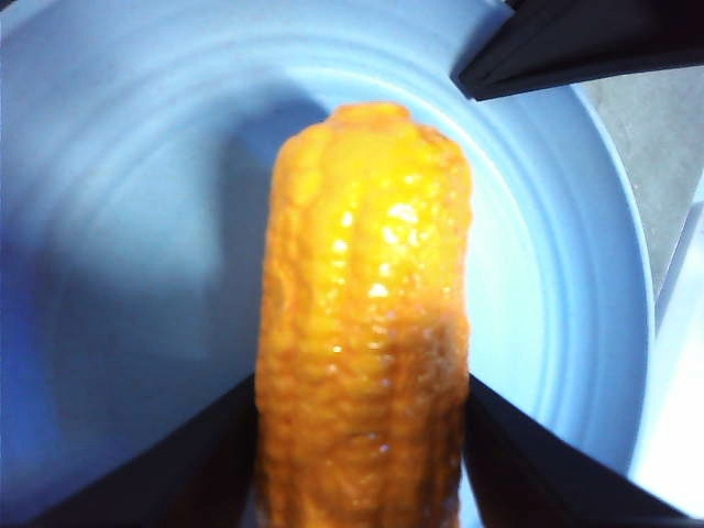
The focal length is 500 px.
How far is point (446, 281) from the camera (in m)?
0.113
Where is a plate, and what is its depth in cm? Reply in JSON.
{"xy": [150, 112], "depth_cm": 14.1}
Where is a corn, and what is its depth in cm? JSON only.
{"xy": [365, 330], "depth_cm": 10.4}
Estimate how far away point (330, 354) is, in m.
0.105
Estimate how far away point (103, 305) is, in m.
0.144
